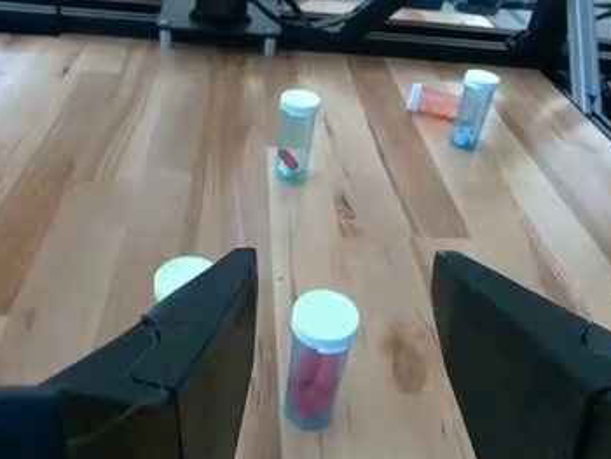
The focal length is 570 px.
Query: What is the up/down distance the TCP must travel in the tool frame to align with the red-filled bottle near (320, 360)?
A) 85 millimetres up B) 85 millimetres down
Result: B
Query: How far past the fingertips, in the pointing direction, is the red-filled bottle near (320, 360)?
A) 85 millimetres B) 43 millimetres
Result: A
Query: lateral delta fingertips to the red-filled bottle near (320, 360)
Use millimeters.
Result: 4 millimetres to the left
